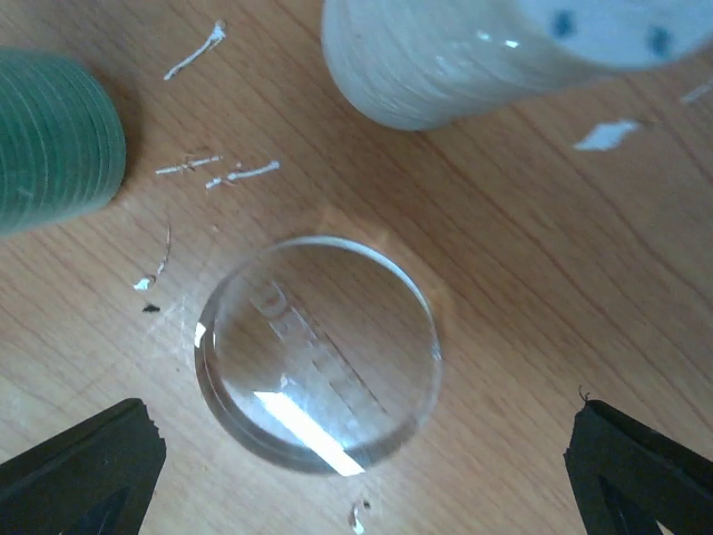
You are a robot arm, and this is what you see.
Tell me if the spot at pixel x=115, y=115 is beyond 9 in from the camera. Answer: No.
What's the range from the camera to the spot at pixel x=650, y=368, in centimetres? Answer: Its depth is about 10.7 cm.
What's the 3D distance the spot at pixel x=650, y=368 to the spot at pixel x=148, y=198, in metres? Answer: It comes to 0.132 m.
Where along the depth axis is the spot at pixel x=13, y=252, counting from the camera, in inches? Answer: Roughly 4.6 in.
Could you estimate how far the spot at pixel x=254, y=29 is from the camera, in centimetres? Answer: Depth: 9.9 cm.
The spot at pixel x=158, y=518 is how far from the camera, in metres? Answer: The camera is 0.130 m from the spot at pixel x=158, y=518.
